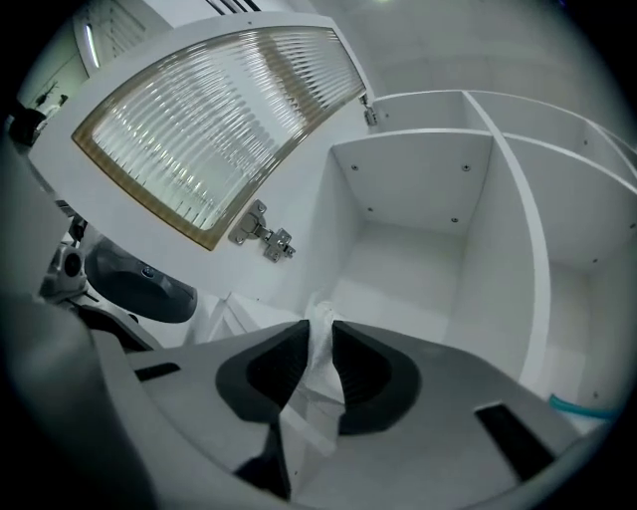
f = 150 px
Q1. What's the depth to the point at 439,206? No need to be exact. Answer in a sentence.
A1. Along the camera's viewing axis, the point at 439,206 is 26 centimeters out.

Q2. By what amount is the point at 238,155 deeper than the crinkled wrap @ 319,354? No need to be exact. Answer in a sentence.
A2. The point at 238,155 is more remote from the camera than the crinkled wrap @ 319,354 by 6 centimeters.

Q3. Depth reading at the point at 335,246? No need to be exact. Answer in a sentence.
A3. From the viewpoint of this photo, the point at 335,246 is 36 centimeters away.

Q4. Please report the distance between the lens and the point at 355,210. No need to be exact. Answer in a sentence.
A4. From the look of it, the point at 355,210 is 39 centimeters from the camera.

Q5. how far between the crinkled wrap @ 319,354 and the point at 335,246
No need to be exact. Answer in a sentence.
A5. The estimated distance from the point at 335,246 to the crinkled wrap @ 319,354 is 27 centimeters.

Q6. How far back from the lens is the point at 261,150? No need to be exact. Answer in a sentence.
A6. From the look of it, the point at 261,150 is 17 centimeters from the camera.

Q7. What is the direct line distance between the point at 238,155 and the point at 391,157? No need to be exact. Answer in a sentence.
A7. The segment joining the point at 238,155 and the point at 391,157 has a length of 24 centimeters.

